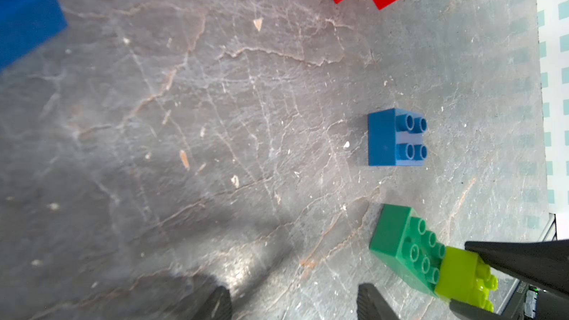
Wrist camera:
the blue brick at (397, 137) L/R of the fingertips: Right.
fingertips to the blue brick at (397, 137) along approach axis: 7.1 centimetres.
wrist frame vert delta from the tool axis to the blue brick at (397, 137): Up 3.8 centimetres.
